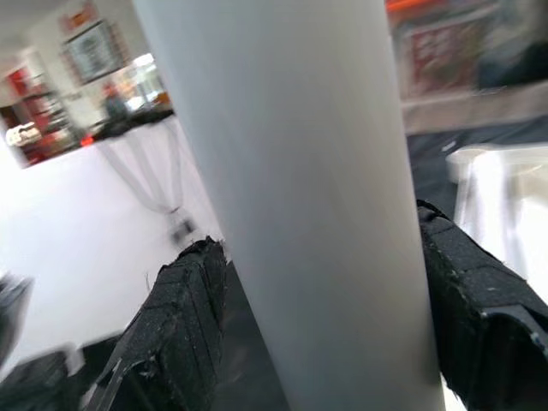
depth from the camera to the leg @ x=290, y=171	2.1 inches
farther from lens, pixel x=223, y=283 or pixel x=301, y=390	pixel x=223, y=283
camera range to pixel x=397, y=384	2.7 inches
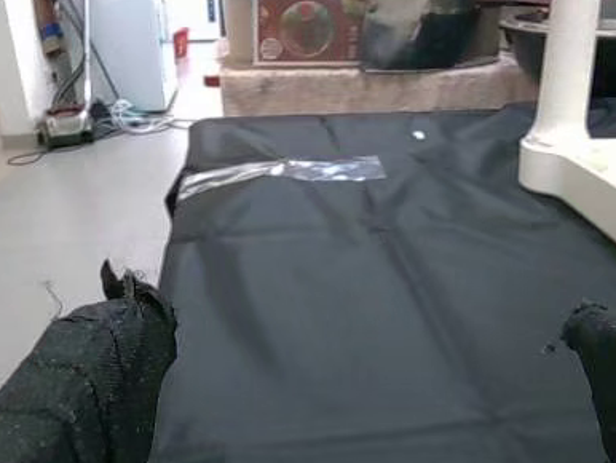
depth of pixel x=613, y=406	3.6 inches
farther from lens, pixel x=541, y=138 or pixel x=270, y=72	pixel x=270, y=72
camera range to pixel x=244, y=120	29.3 inches
